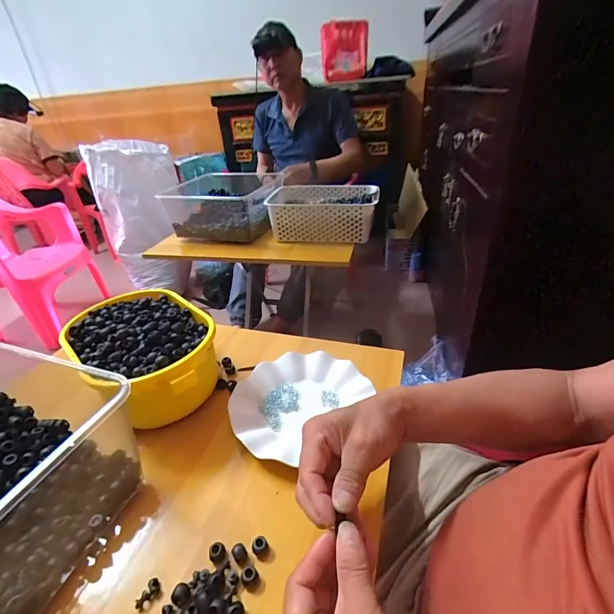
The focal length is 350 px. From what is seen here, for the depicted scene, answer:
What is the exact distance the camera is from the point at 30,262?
167.3cm

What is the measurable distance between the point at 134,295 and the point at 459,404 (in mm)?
494

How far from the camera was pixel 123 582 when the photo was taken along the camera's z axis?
31.4cm

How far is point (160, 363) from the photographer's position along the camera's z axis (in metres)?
0.418

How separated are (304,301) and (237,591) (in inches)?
53.34

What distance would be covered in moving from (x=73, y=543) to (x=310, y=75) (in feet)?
7.183

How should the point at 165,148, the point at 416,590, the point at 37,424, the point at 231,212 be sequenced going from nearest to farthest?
the point at 416,590
the point at 37,424
the point at 231,212
the point at 165,148

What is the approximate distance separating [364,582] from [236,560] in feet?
0.473

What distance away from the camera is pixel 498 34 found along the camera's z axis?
2.094 feet

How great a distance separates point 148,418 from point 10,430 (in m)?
0.150

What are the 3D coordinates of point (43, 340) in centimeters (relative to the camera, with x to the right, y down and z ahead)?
(-115.8, 14.5, 153.2)

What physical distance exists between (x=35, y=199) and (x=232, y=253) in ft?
6.875

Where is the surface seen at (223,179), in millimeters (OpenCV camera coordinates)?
(-295, -449, 1232)

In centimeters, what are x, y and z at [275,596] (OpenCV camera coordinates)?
(-2.7, 25.1, 30.2)

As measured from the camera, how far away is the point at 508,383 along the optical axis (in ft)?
1.294

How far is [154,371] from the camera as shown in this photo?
408mm

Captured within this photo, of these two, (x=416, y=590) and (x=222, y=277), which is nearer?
(x=416, y=590)

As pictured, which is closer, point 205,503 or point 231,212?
point 205,503

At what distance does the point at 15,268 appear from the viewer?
164.9cm

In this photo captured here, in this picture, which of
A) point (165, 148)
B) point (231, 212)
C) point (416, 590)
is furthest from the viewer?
point (165, 148)

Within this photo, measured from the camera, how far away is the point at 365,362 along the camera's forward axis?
0.585 meters

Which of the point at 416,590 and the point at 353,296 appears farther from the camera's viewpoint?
the point at 353,296

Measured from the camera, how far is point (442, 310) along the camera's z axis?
4.707 ft
